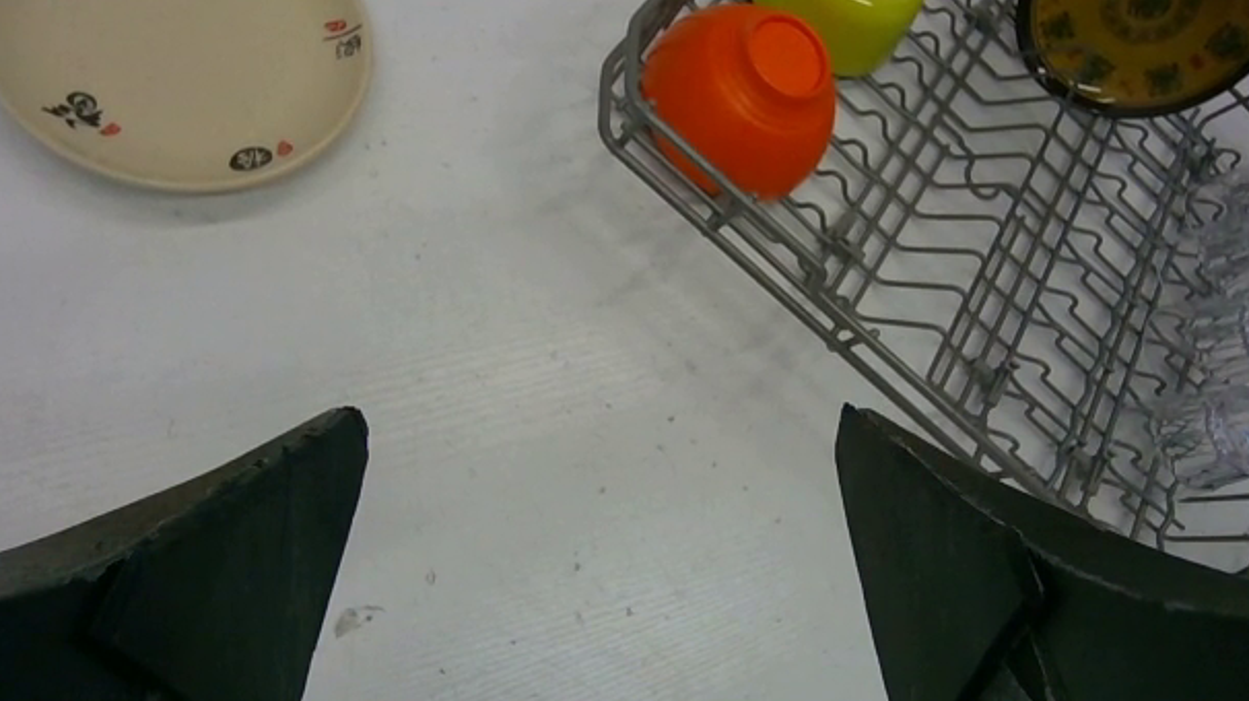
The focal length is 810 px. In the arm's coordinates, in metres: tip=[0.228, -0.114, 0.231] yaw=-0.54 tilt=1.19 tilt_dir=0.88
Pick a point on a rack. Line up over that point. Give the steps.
Rack: at (975, 248)
Where the gripper would land: (430, 534)
Gap right in the image ≈ 0.319 m
Gap up in the image ≈ 0.182 m
Image right, in the arm's axes = (cos(yaw), sin(yaw)) = (cos(-0.54), sin(-0.54)) = (0.858, -0.514)
Image up, in the arm's axes = (-sin(yaw), cos(yaw)) = (0.514, 0.858)
Move = gap right × image right + gap up × image up = 0.319 × (0.858, -0.514) + 0.182 × (0.514, 0.858) = (0.367, -0.008) m
Goal = tip + move = (0.228, -0.114) + (0.367, -0.008) = (0.595, -0.122) m
Length of the move = √(0.367² + (-0.008)²) = 0.367 m
Lined up before the move (within 0.02 m)? 0.367 ≥ 0.02, so no
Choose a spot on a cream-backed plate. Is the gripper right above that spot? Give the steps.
Cream-backed plate: at (167, 31)
Where the gripper would land: (430, 534)
Gap right in the image ≈ -0.133 m
Gap up in the image ≈ 0.210 m
Image right, in the arm's axes = (cos(yaw), sin(yaw)) = (cos(-0.54), sin(-0.54)) = (0.858, -0.514)
Image up, in the arm's axes = (-sin(yaw), cos(yaw)) = (0.514, 0.858)
Move = gap right × image right + gap up × image up = -0.133 × (0.858, -0.514) + 0.210 × (0.514, 0.858) = (-0.006, 0.249) m
Goal = tip + move = (0.228, -0.114) + (-0.006, 0.249) = (0.222, 0.135) m
Length of the move = √((-0.006)² + 0.249²) = 0.249 m
Lined up (within 0.02 m)? 0.249 ≥ 0.02, so no
